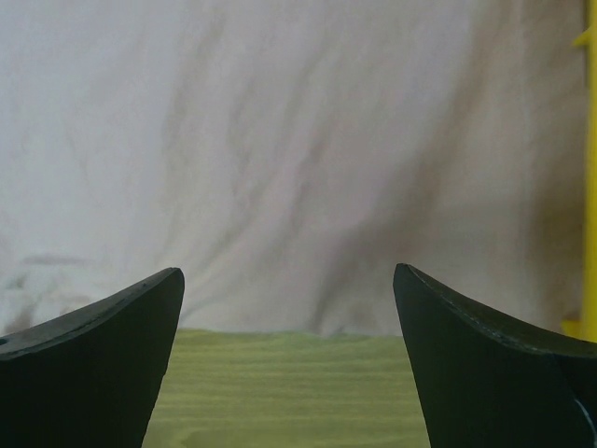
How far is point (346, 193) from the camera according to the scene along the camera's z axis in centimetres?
20.9

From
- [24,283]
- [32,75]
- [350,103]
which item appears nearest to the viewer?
[350,103]

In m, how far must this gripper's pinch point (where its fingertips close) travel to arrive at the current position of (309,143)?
0.092

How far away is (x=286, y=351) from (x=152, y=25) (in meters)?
0.233

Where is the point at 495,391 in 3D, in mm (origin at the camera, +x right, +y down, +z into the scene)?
(39, 33, 72)

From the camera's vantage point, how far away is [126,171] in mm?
275

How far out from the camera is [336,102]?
200 millimetres

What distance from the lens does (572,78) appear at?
0.156 meters

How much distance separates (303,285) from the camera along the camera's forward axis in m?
0.234

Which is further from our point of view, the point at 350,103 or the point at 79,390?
the point at 350,103

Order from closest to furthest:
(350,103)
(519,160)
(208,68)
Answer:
(519,160) → (350,103) → (208,68)

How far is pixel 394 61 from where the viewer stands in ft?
0.601

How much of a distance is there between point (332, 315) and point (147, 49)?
0.697 feet

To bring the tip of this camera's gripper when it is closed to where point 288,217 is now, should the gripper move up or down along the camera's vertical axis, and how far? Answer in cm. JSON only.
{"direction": "up", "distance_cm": 2.5}

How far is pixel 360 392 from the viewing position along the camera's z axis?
0.773ft

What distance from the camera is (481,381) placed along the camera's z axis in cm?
7.8

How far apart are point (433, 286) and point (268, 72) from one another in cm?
15.7

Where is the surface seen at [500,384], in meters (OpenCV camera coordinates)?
(0.039, 0.031, 0.071)

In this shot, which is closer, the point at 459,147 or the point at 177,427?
the point at 459,147

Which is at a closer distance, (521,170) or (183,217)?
(521,170)

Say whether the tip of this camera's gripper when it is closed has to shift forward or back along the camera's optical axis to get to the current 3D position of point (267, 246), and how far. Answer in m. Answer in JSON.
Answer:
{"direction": "forward", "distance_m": 0.090}

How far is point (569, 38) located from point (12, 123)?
1.313 feet

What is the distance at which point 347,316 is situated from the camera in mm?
227

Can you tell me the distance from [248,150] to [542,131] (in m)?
0.155

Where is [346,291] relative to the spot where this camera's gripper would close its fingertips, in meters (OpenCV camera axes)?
(0.033, 0.020, 0.074)

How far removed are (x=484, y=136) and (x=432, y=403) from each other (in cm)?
12.6

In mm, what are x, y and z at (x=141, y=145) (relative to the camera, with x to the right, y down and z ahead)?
(-114, -58, 263)
